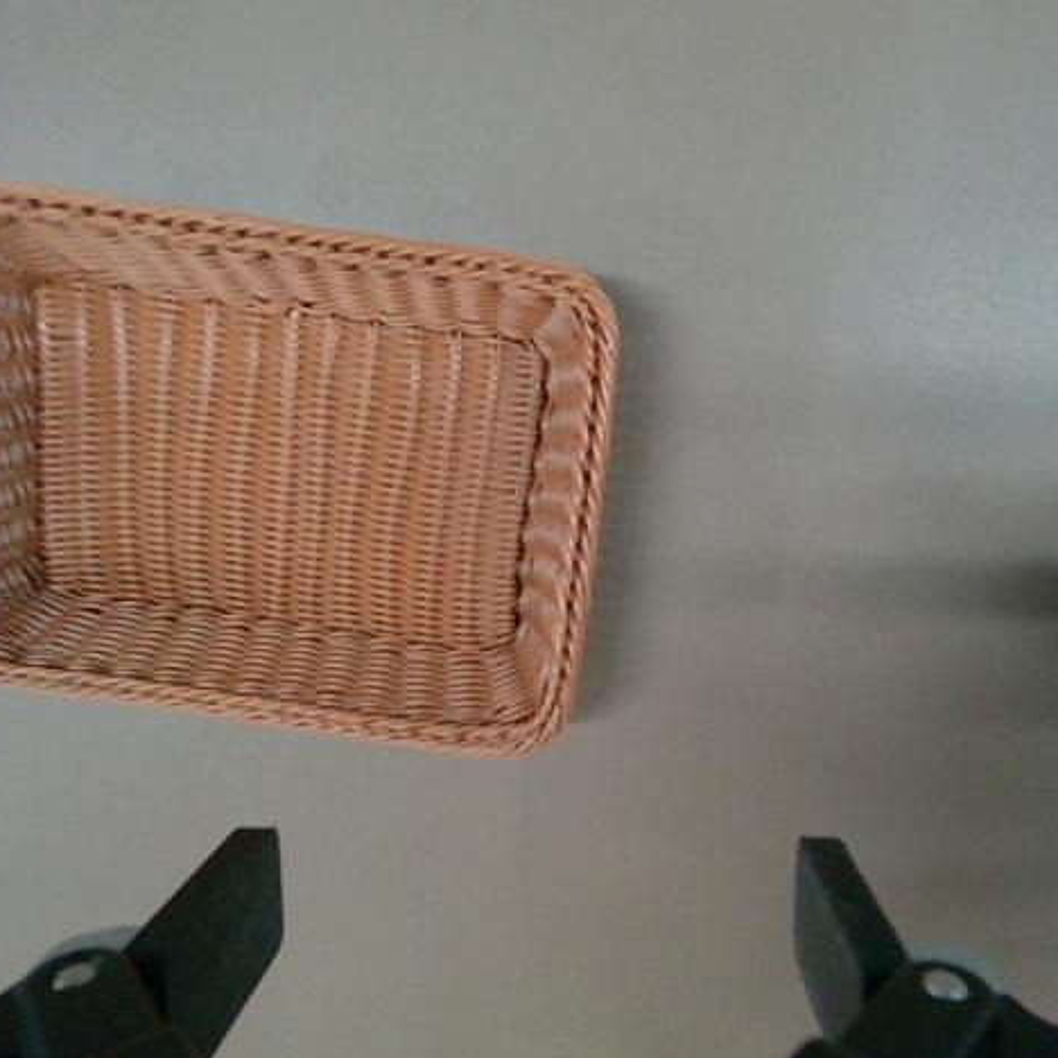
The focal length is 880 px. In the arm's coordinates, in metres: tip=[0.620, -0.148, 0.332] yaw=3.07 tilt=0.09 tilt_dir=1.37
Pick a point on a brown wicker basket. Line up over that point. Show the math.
Brown wicker basket: at (258, 469)
Going straight down, the gripper lands at: (580, 579)
Gap right in the image: about -0.177 m
Gap up in the image: about 0.052 m
Image right, in the arm's axes = (cos(yaw), sin(yaw)) = (cos(3.07), sin(3.07)) = (-0.997, 0.072)
Image up, in the arm's axes = (-sin(yaw), cos(yaw)) = (-0.072, -0.997)
Move = gap right * image right + gap up * image up = -0.177 * (-0.997, 0.072) + 0.052 * (-0.072, -0.997) = (0.173, -0.065) m
New position = tip + move = (0.620, -0.148) + (0.173, -0.065) = (0.793, -0.213) m
Length of the move = sqrt(0.173^2 + (-0.065)^2) = 0.185 m
Lined up before the move (within 0.02 m)? 0.185 >= 0.02, so no
